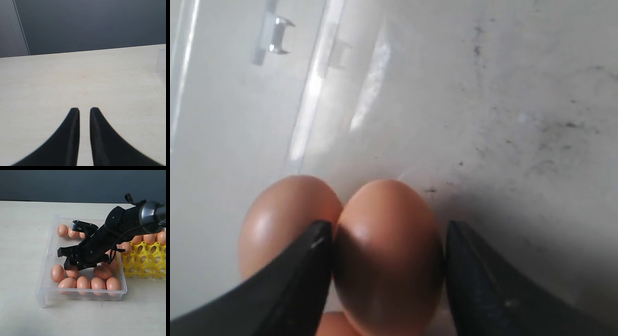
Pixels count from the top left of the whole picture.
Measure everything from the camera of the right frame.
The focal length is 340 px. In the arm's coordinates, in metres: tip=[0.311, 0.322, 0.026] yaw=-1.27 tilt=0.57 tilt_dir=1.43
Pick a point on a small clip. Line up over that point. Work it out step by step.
Small clip: pixel (272, 35)
Where the gripper would land: (391, 244)
Gap right in the image ≈ -0.093 m
Gap up in the image ≈ 0.084 m
Image right, in the arm's axes = (cos(yaw), sin(yaw)) = (cos(-1.27), sin(-1.27)) = (0.296, -0.955)
Image up, in the arm's axes = (-sin(yaw), cos(yaw)) = (0.955, 0.296)
Move = gap right × image right + gap up × image up = -0.093 × (0.296, -0.955) + 0.084 × (0.955, 0.296) = (0.053, 0.114) m
Goal = tip + move = (0.311, 0.322) + (0.053, 0.114) = (0.364, 0.436) m
Length of the move = √(0.053² + 0.114²) = 0.126 m
Lined up already (within 0.02 m)? 0.126 ≥ 0.02, so no
